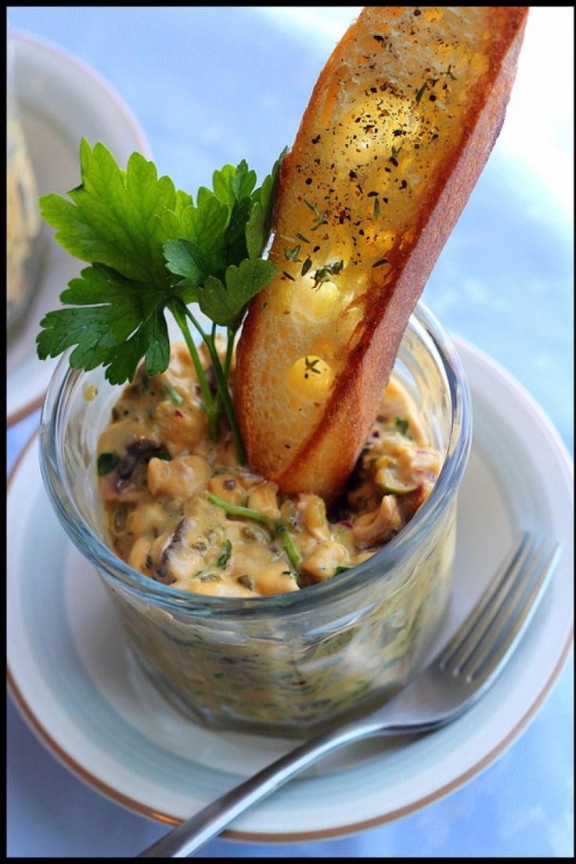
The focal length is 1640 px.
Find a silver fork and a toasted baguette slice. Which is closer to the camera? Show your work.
Silver fork: pixel (414, 700), depth ≈ 37.0 cm
Toasted baguette slice: pixel (367, 227), depth ≈ 30.5 cm
Depths: 30.5 < 37.0
Answer: toasted baguette slice
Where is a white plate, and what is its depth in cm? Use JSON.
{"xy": [55, 166], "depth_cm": 50.1}
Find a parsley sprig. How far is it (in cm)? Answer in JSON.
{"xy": [158, 268], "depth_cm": 32.7}
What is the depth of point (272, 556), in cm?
32.8
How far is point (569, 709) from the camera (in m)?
0.41
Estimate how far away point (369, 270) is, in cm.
31.0
